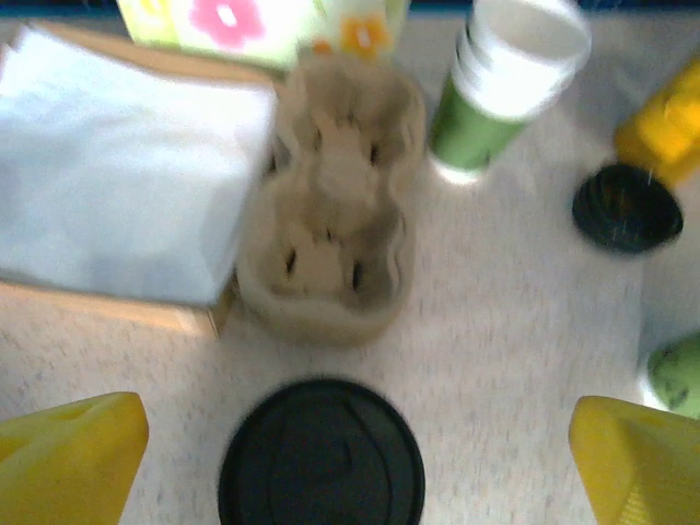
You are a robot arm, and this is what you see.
1. Which side of the loose black lid would you tap to send it toward the middle of the picture, left or right?
right
2. If one person said the two-hole cup carrier is left of the loose black lid and another said the loose black lid is left of the two-hole cup carrier, which claim would be wrong, the first claim or the second claim?
the second claim
